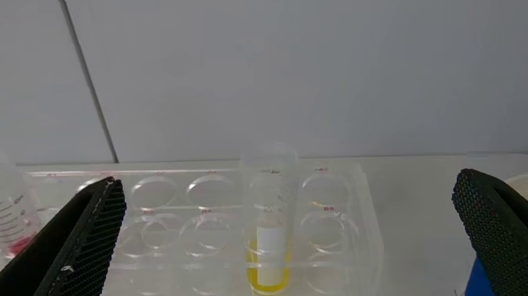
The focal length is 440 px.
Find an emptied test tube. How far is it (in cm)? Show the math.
Position in the image: (274, 224)
Edge pixels: (244, 219), (293, 217)
Apparent size = √((293 - 244)² + (219 - 217)²) = 49 px
Real size ≈ 2.8 cm
Depth = focal length × real size / apparent size = 440 × 2.8 / 49 = 25.1 cm
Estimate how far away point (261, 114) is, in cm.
37.8
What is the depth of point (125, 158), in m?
0.41
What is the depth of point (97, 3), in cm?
31.1
